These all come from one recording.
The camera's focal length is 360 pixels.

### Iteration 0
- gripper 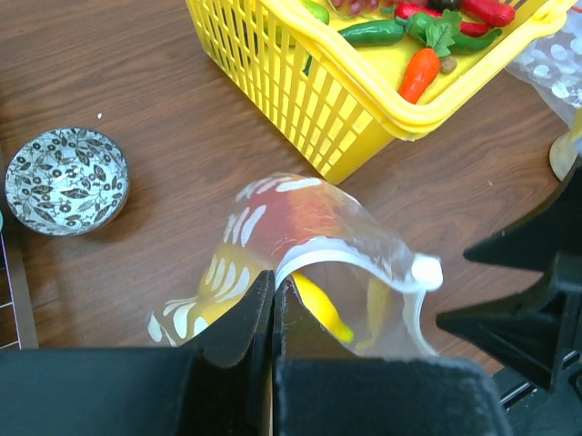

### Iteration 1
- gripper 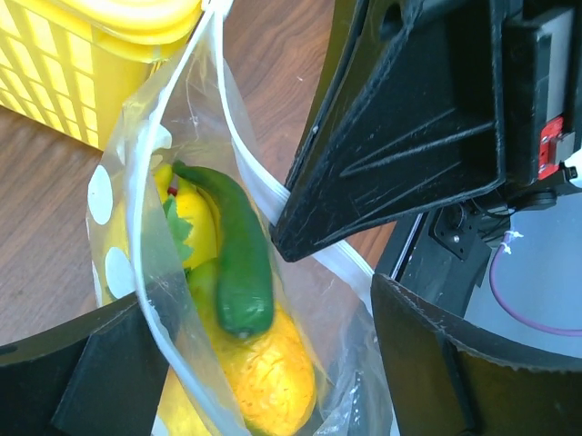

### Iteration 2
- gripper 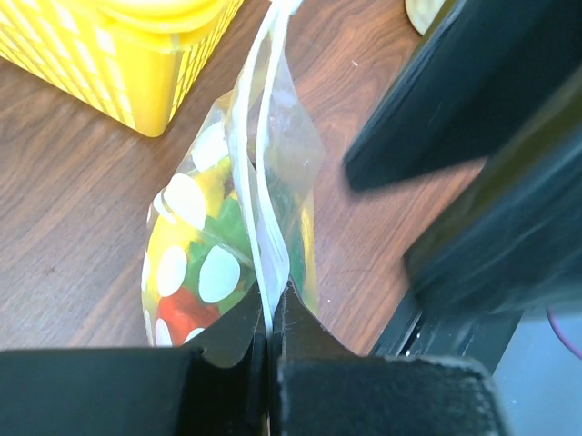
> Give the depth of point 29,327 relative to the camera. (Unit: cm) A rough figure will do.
Roughly 27 centimetres.
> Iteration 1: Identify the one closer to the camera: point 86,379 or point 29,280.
Point 86,379 is nearer the lens.
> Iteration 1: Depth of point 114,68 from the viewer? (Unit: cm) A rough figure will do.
Depth: 16 centimetres.
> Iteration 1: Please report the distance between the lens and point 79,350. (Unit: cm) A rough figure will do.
Point 79,350 sits about 7 centimetres away.
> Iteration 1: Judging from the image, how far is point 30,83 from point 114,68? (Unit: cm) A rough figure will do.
I'd say 9 centimetres.
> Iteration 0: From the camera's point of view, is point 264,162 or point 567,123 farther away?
Point 567,123, I'd say.
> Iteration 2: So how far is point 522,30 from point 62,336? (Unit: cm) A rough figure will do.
About 34 centimetres, straight-line.
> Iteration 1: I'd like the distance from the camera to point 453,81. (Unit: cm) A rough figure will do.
I'd say 11 centimetres.
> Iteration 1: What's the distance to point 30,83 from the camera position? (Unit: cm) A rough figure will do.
Looks like 21 centimetres.
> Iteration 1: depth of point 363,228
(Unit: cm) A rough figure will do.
Its depth is about 13 centimetres.
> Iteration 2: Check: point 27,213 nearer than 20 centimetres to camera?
No.
